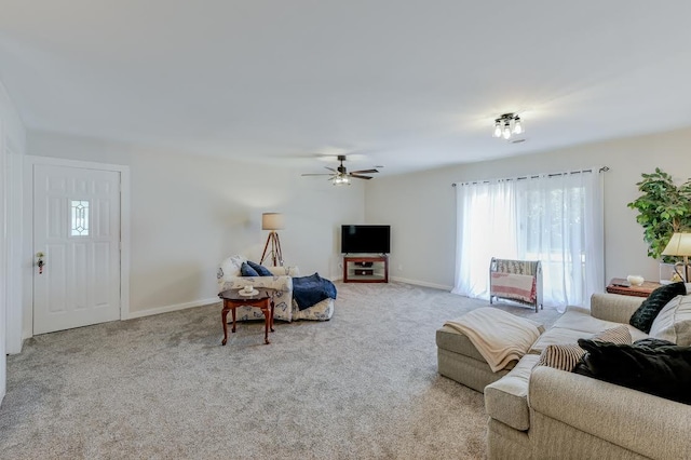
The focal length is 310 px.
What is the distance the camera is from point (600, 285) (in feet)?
14.1

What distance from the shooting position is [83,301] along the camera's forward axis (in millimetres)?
3998

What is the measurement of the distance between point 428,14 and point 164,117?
9.11ft

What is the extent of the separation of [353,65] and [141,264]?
13.2 feet

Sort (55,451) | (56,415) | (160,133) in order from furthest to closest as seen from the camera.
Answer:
(160,133)
(56,415)
(55,451)

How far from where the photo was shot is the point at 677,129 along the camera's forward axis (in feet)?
12.2

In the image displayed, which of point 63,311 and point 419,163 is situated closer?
point 63,311

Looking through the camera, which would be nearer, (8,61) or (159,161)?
(8,61)

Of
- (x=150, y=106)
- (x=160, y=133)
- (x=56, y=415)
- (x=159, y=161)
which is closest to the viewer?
(x=56, y=415)

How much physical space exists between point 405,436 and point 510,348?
39.4 inches

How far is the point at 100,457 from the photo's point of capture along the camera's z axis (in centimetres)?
179

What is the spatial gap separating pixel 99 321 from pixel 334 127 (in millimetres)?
3930

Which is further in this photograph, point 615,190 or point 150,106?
point 615,190

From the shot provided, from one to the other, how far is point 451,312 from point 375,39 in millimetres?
3855

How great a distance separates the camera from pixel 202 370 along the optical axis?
111 inches

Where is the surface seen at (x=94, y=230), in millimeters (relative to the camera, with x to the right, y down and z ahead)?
(-3247, 7, 4062)

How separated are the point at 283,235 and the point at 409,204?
273 centimetres

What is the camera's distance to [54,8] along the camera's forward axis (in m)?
1.63

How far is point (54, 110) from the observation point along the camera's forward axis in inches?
120

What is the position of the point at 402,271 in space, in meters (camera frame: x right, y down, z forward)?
(1.25, 0.91, 6.91)

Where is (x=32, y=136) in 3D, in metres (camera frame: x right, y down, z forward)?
(-3.66, -1.09, 3.68)

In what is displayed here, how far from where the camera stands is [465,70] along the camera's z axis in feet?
7.55

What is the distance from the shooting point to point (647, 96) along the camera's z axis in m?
2.77
